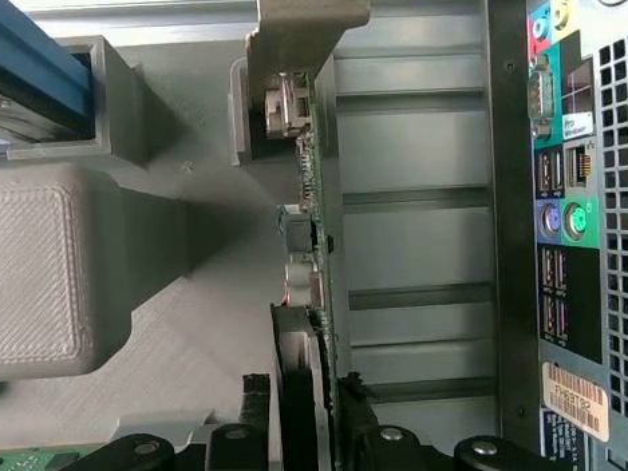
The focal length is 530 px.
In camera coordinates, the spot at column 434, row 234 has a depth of 22.0cm.
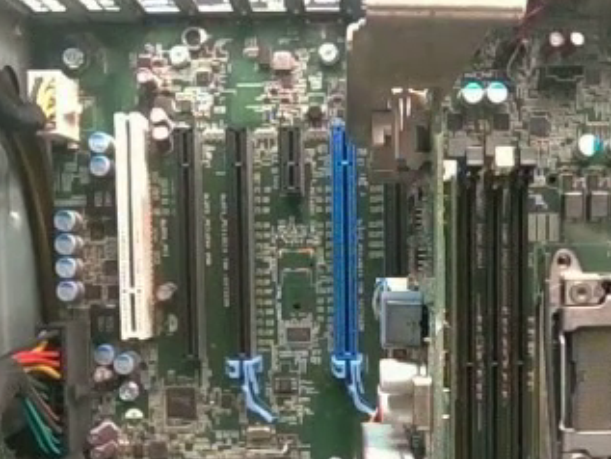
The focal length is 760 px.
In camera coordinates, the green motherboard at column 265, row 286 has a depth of 30.4cm.
